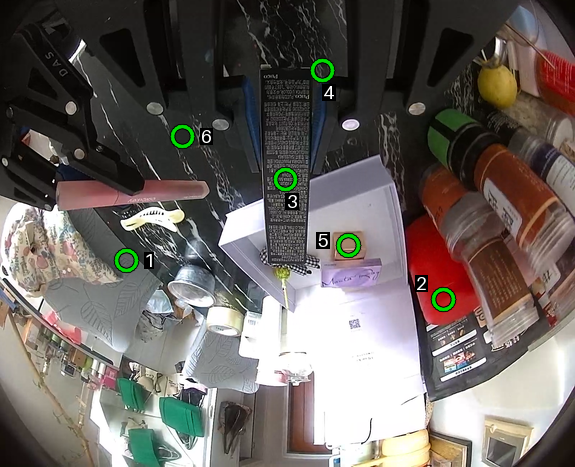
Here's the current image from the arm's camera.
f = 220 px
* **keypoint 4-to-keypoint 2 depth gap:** 0.03 m
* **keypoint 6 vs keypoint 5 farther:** Keypoint 5
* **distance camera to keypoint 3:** 0.11 m
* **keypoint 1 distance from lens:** 0.50 m
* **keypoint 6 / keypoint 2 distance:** 0.37 m
